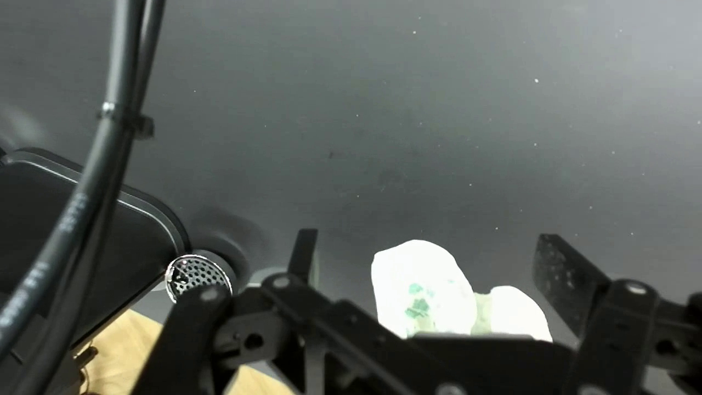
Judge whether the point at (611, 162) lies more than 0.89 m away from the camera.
no
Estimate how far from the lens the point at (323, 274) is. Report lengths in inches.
19.2 in
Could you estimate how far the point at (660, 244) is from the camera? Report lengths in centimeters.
40.7 cm
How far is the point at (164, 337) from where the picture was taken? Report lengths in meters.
0.091 m
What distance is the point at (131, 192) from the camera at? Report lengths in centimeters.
49.1 cm
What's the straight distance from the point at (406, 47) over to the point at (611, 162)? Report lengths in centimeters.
22.5 cm
